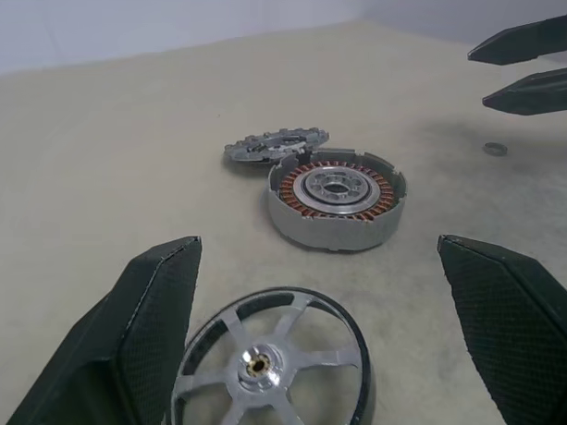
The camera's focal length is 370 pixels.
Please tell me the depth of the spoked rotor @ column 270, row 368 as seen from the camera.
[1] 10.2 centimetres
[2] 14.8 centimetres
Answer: 2
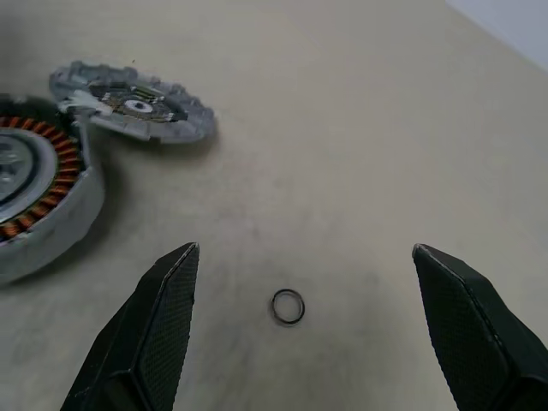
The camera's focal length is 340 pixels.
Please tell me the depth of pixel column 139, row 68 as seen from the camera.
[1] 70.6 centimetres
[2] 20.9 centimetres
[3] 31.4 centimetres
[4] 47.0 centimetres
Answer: 2
